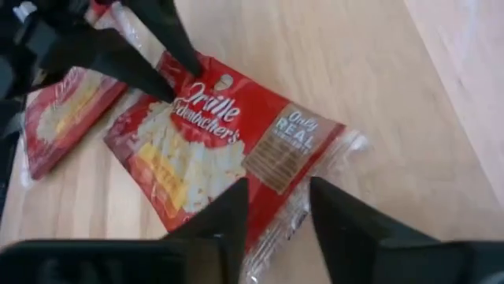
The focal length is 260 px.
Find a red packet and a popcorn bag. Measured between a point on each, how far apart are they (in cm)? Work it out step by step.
Red packet: pixel (65, 107), depth ≈ 24.8 cm
Popcorn bag: pixel (231, 132), depth ≈ 14.5 cm
Offset in the image plane ≈ 17.5 cm
Depth offset = 24.8 − 14.5 = 10.3 cm
Distance = √(offset in the image plane² + depth offset²) = √(17.5² + 10.3²) = 20.3 cm
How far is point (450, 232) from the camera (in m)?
0.10
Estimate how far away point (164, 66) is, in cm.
19.0
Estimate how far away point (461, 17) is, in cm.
11.6
